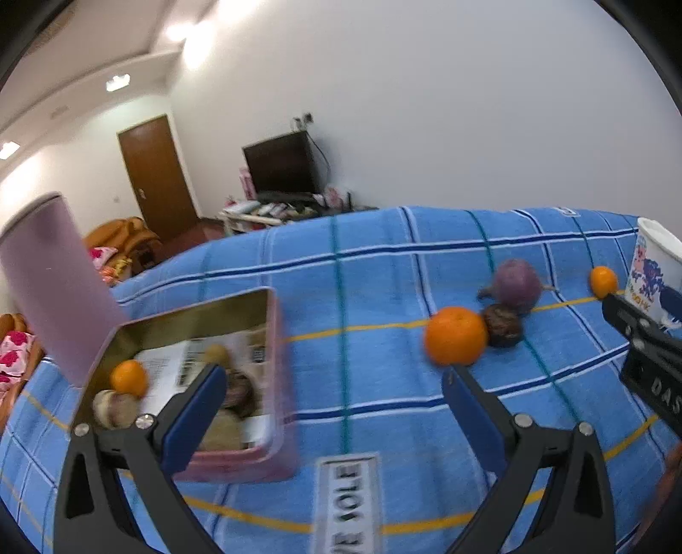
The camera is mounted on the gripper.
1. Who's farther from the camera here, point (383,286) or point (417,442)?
point (383,286)
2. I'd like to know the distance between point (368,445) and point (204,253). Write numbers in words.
two hundred eighty-four millimetres
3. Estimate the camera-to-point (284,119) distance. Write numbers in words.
one thousand five hundred eighty-six millimetres
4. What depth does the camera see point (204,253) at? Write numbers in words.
three hundred millimetres
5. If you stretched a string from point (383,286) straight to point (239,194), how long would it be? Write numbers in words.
two thousand eight hundred one millimetres
